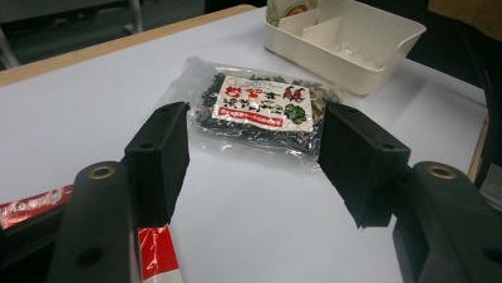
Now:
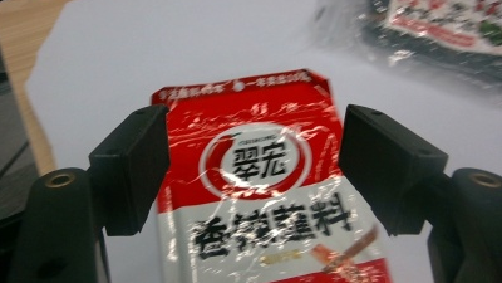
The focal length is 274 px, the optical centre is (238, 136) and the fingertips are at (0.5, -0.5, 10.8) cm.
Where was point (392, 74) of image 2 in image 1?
[224, 158]
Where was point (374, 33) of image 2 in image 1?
[205, 124]
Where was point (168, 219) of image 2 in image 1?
out of view
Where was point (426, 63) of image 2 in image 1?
[248, 145]
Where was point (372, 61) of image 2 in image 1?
[205, 148]
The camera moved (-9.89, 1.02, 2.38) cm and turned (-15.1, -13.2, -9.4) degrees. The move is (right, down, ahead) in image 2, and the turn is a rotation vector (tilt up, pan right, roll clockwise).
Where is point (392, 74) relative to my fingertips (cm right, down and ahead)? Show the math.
In image 1: (224, 158)
Lens distortion: small
With the camera's turn undone = (224, 158) rotated by (15.1, 13.2, 9.4) degrees = (291, 88)
Parallax in x = 291 − 392 = -101 px
Pixels from centre = 291 − 238 = 53 px
Depth = (focal length × move right − pixels from centre × move ahead) / parallax = (274 × (-9.89) − 53 × 2.38) / (-101) = (-2709.86 − 126.14) / (-101) = -2836 / (-101) = 28.1 cm
Right of the camera = (x − centre x) × depth / focal length = (392 − 238) × 28.1 / 274 = 15.8 cm
Down from the camera = (y − centre y) × depth / focal length = (74 − 136) × 28.1 / 274 = -6.4 cm
From the fingertips = (right, down, depth) − fingertips = (15.8, -6.4, 28.1) − (0.5, -0.5, 10.8) = (15.3, -5.9, 17.3) cm
If I closed now, would that point be between the fingertips? no
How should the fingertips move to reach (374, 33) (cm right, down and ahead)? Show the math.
In image 1: (205, 124)
Lens distortion: small
With the camera's turn undone = (205, 124) rotated by (15.1, 13.2, 9.4) degrees = (277, 49)
Parallax in x = 277 − 374 = -97 px
Pixels from centre = 277 − 238 = 39 px
Depth = (focal length × move right − pixels from centre × move ahead) / parallax = (274 × (-9.89) − 39 × 2.38) / (-97) = (-2709.86 − 92.82) / (-97) = -2802.68 / (-97) = 28.9 cm
Right of the camera ≈ 14.5 cm
Down from the camera ≈ -11.0 cm
From the fingertips = (right, down, depth) − fingertips = (14.5, -11.0, 28.9) − (0.5, -0.5, 10.8) = (14.0, -10.5, 18.1) cm
If I closed now, would that point be between the fingertips? no
